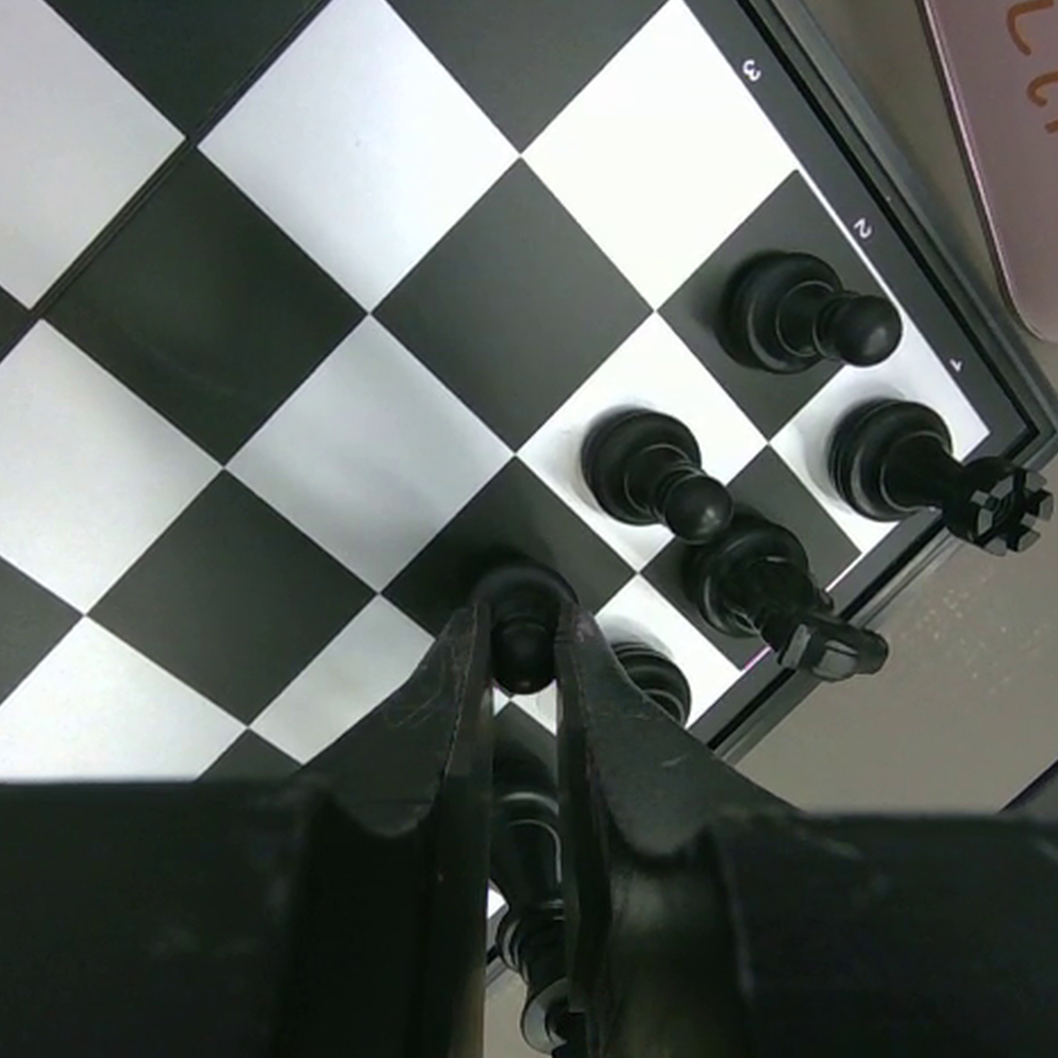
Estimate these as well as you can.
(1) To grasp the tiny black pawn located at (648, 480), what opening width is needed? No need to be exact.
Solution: 0.02 metres
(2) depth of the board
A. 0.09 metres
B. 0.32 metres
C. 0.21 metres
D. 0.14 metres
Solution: D
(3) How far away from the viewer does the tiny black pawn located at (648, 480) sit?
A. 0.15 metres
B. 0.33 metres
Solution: A
